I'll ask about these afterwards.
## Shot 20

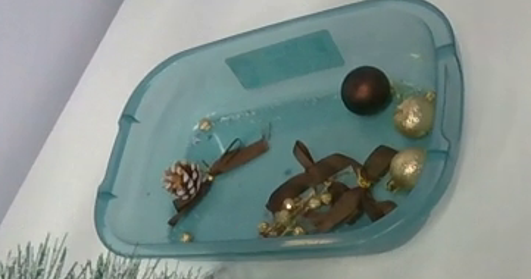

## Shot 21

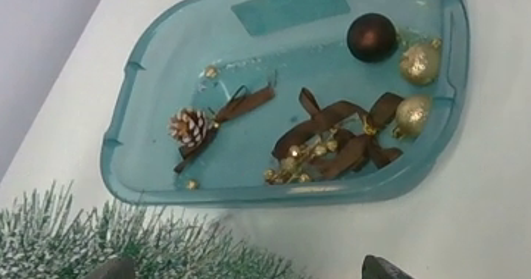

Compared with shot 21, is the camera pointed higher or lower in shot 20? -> higher
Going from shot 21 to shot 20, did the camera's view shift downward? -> no
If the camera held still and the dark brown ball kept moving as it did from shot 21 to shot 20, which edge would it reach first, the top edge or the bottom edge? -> the bottom edge
